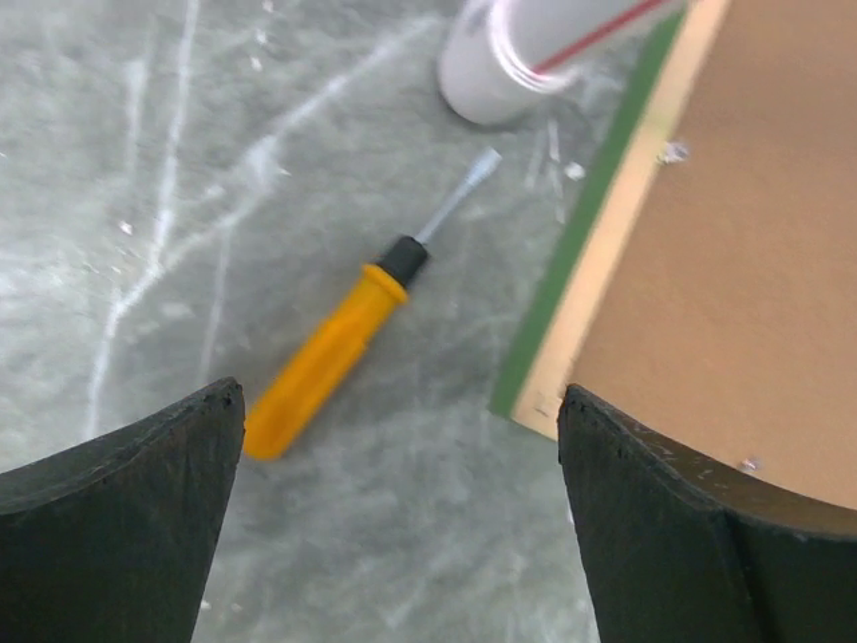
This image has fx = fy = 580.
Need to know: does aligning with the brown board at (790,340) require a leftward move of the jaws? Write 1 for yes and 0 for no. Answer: 0
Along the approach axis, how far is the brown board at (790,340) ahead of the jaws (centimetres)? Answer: Looks like 8.0 centimetres.
